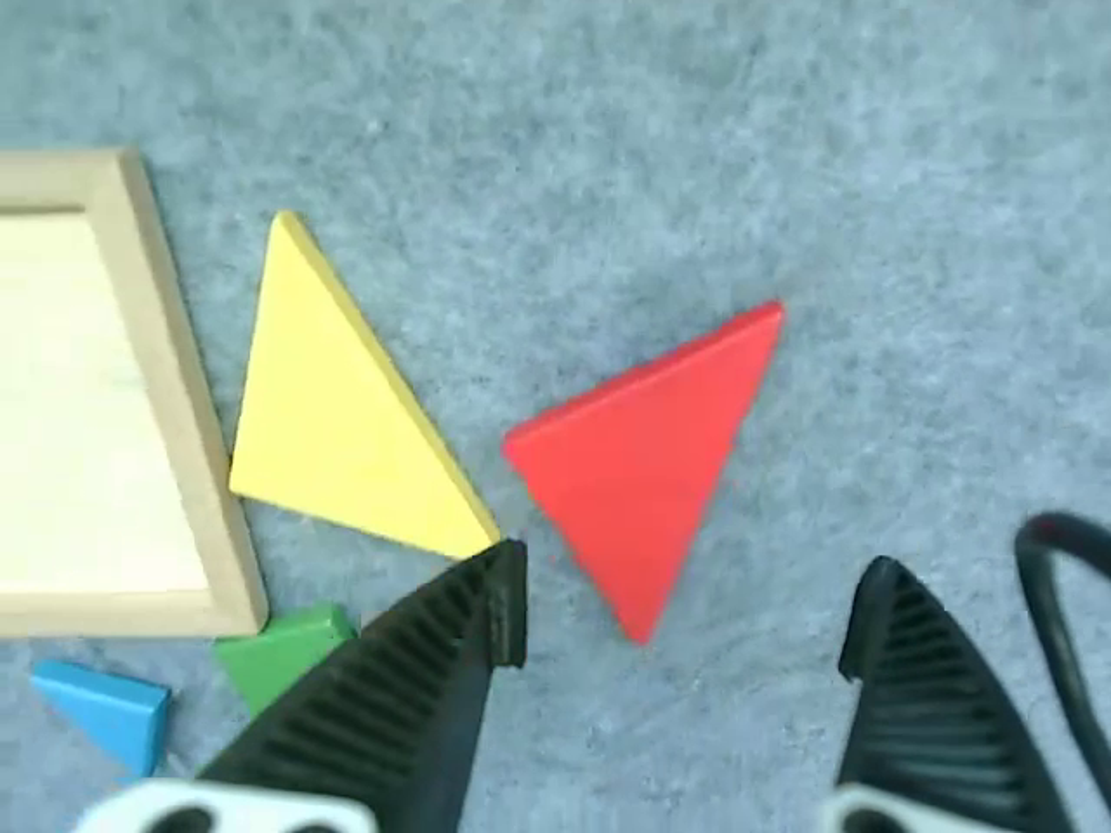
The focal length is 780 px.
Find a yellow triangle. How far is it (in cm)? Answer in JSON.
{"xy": [332, 426], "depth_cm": 17.2}
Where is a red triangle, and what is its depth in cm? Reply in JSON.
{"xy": [651, 459], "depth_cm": 17.3}
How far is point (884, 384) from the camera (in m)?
0.17
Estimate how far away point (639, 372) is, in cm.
16.9
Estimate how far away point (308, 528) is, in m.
0.20
